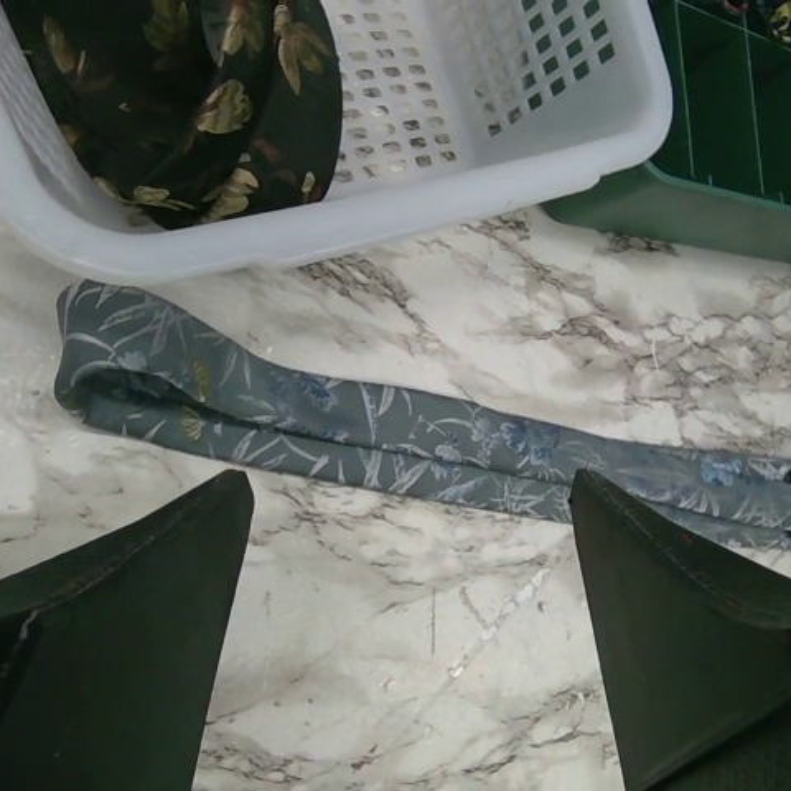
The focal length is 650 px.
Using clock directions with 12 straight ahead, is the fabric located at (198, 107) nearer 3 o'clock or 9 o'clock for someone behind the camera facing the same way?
9 o'clock

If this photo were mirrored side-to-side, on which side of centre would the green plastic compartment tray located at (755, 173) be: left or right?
left

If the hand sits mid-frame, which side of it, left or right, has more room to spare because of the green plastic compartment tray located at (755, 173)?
left

